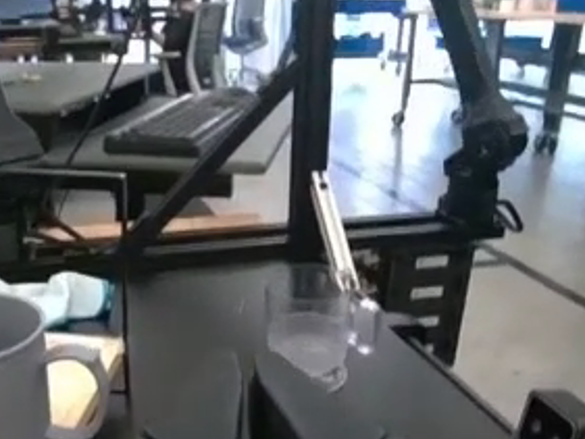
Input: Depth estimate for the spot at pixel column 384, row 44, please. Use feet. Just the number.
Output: 16.2
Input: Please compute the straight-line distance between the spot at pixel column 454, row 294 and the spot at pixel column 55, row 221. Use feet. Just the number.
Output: 1.7
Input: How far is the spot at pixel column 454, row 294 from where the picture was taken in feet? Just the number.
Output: 3.1
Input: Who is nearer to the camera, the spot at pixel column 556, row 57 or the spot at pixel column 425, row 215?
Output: spot at pixel column 425, row 215
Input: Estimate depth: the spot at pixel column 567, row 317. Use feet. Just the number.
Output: 8.7
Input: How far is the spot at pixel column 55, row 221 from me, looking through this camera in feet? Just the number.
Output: 2.5
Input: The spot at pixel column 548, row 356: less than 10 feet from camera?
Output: Yes
